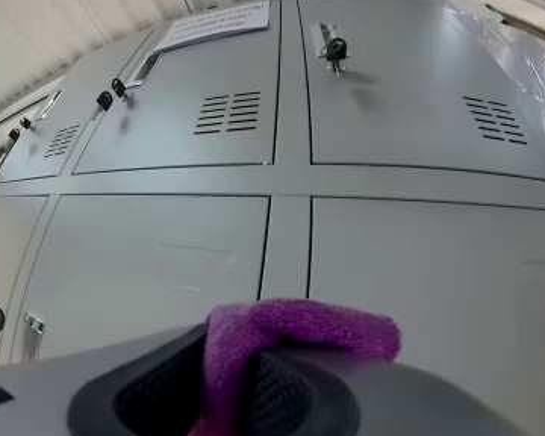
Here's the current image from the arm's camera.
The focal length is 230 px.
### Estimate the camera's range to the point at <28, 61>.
Approximately 106.2cm.

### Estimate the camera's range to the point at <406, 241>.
Approximately 15.4cm.

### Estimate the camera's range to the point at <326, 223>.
Approximately 16.5cm.

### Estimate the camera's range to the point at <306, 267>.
Approximately 15.4cm.

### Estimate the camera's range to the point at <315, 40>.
Approximately 26.9cm.

